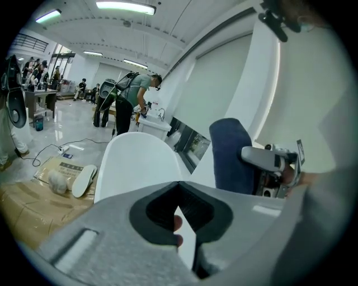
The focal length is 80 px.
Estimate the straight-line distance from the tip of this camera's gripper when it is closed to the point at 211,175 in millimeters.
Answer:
511

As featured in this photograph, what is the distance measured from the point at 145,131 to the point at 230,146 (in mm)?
1268

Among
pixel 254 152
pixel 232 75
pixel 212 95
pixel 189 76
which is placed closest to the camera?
pixel 254 152

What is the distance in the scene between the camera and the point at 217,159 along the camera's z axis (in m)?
0.126

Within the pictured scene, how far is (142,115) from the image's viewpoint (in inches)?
51.73

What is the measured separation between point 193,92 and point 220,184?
1520 mm

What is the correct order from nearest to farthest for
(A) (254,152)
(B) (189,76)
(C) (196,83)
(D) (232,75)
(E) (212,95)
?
(A) (254,152) < (D) (232,75) < (E) (212,95) < (C) (196,83) < (B) (189,76)

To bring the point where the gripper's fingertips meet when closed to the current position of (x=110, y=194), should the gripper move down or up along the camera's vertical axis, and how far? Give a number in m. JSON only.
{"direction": "down", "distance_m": 0.356}

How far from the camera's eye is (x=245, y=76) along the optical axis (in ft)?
1.363

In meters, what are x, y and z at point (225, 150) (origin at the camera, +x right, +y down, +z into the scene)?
(0.072, 0.013, 0.120)

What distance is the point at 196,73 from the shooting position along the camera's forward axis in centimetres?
140.1

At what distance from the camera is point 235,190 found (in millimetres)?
105

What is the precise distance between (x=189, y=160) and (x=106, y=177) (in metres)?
1.085

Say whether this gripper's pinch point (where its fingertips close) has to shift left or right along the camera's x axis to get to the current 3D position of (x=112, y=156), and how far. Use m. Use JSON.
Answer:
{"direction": "left", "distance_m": 0.583}

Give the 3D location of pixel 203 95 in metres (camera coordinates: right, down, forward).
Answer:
(0.339, -0.643, 1.071)

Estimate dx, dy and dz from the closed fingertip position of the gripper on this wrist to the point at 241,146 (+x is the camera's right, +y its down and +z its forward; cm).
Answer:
(9.0, -4.6, 0.3)

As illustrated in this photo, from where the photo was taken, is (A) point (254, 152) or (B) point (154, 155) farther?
(B) point (154, 155)

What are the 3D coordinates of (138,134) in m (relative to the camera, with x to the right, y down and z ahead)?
(-0.487, -0.088, 0.954)

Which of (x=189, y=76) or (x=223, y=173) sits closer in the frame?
(x=223, y=173)

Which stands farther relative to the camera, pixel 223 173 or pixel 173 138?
pixel 173 138

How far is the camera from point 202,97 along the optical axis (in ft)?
3.511

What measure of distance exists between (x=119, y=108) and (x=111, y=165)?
36.06 inches

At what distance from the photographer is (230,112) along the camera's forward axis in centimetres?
50.4

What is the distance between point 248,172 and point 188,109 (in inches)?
53.87

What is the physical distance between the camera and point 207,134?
863 millimetres

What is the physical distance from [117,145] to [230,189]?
0.923 metres

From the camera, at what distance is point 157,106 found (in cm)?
265.5
